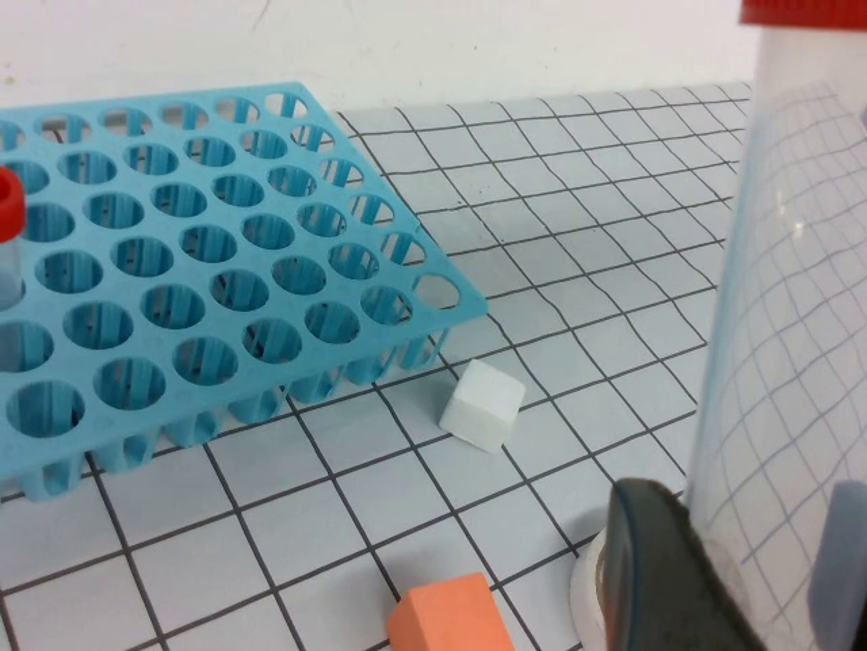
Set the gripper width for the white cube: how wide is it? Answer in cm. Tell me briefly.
3.5 centimetres
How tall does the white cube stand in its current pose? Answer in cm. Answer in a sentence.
I'd say 2.8 centimetres.
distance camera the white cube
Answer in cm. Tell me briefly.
42.6 centimetres or so.
